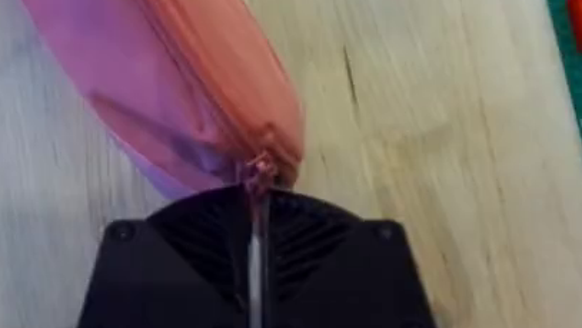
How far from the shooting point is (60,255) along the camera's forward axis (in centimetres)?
23.0

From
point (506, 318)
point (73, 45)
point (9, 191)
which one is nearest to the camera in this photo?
point (73, 45)

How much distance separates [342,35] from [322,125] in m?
0.050

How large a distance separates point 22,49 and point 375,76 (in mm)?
175

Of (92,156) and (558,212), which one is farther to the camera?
(558,212)

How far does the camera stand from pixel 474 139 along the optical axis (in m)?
0.273

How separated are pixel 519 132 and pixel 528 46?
0.048 m

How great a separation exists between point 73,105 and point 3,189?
0.050m

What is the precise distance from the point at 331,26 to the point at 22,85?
155 mm

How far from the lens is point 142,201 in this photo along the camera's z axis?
0.240 m

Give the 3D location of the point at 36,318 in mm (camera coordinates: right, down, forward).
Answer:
(-112, 68, 224)

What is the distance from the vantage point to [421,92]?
273mm

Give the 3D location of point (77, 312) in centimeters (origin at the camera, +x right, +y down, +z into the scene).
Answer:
(-9.4, 6.6, 22.7)

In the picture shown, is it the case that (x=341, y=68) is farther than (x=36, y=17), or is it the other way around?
(x=341, y=68)

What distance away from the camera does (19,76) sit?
240mm

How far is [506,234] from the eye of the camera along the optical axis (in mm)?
267

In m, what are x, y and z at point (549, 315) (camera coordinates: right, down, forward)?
(0.123, 0.073, 0.263)

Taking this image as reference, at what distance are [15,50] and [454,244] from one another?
0.232 m

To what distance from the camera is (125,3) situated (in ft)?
0.623

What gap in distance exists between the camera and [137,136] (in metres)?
0.212

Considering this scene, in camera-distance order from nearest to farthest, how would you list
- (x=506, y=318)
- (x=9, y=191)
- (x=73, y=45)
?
1. (x=73, y=45)
2. (x=9, y=191)
3. (x=506, y=318)

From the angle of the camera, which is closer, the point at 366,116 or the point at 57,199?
the point at 57,199

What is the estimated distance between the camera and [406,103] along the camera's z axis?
0.270m
